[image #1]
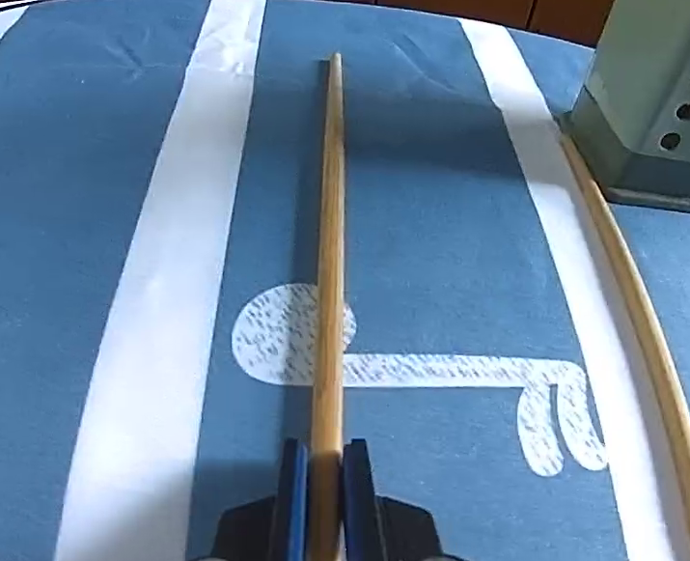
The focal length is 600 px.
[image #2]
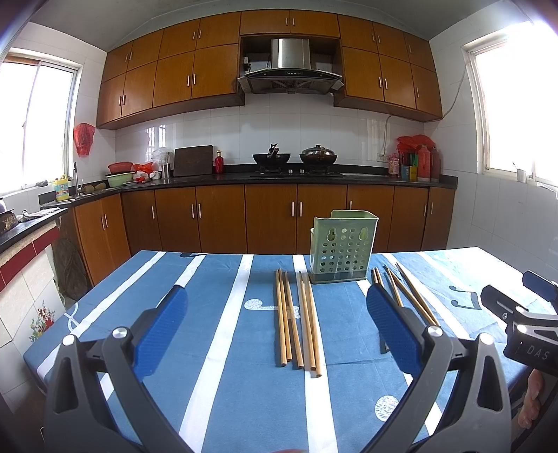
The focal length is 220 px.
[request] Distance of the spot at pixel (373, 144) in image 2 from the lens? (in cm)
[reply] 200.1 centimeters.
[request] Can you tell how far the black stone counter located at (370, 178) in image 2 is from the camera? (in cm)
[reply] 164.7 centimeters.
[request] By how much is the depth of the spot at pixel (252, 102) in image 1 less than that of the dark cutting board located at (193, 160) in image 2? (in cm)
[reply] 174.6 centimeters.
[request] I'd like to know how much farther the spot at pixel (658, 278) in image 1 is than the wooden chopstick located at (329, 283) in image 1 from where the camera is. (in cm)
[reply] 2.9 centimeters.
